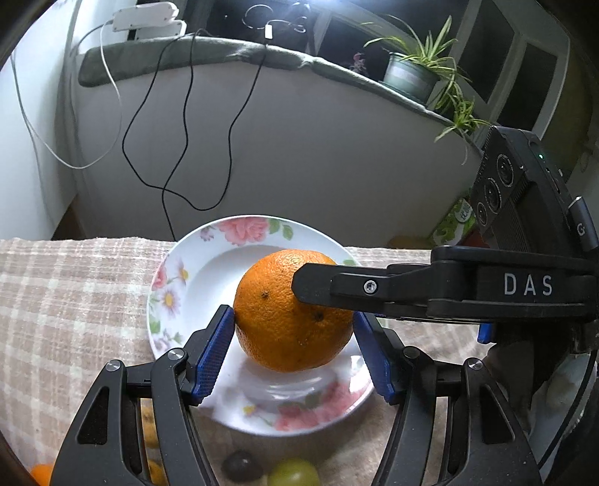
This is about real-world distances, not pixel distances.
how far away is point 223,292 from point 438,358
About 8.9 in, straight-line.
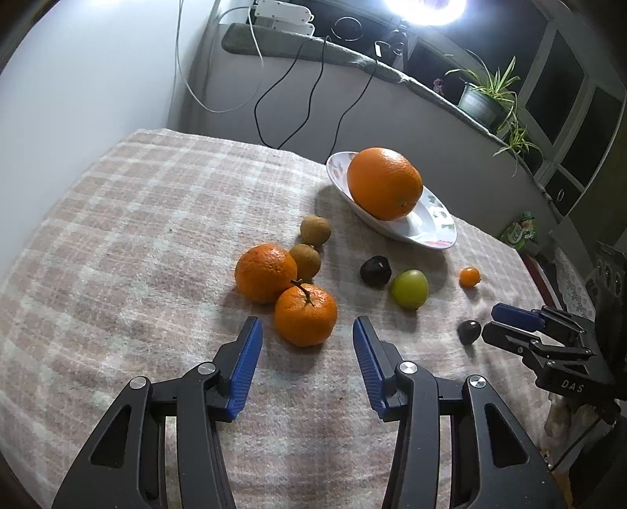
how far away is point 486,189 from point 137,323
About 35.7 in, straight-line.
